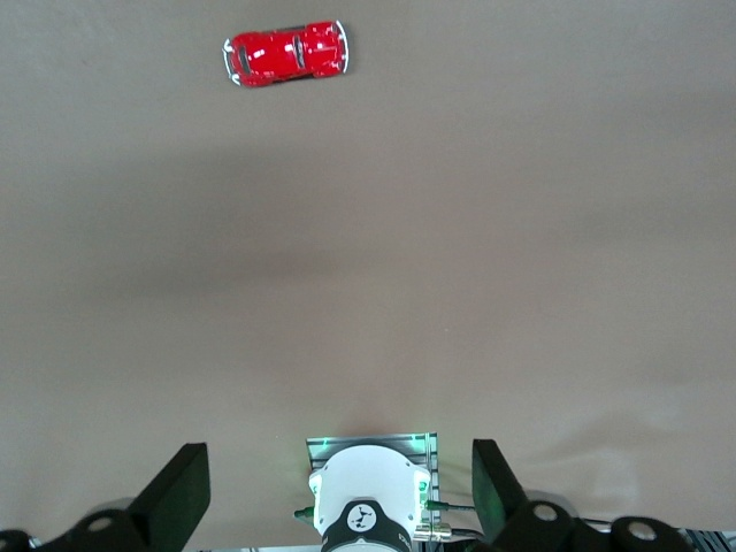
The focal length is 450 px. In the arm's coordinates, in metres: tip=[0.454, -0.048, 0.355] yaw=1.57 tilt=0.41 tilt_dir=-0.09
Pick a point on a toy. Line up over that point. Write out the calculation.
Toy: pixel (311, 51)
Spot straight below the gripper: (372, 178)
Offset right in the picture ≈ -0.053 m
Offset up in the picture ≈ 0.125 m
Picture right, in the arm's axes = (cos(yaw), sin(yaw)) = (cos(1.57), sin(1.57)) = (0.001, 1.000)
Picture up, in the arm's axes = (-sin(yaw), cos(yaw)) = (-1.000, 0.001)
Move = offset right * picture right + offset up * picture up = -0.053 * (0.001, 1.000) + 0.125 * (-1.000, 0.001) = (-0.125, -0.053) m
Goal = tip + move = (0.454, -0.048) + (-0.125, -0.053) = (0.329, -0.101) m
Distance to move = sqrt((-0.125)^2 + (-0.053)^2) = 0.136 m
Lined up to begin with (within 0.02 m)? 0.136 >= 0.02, so no
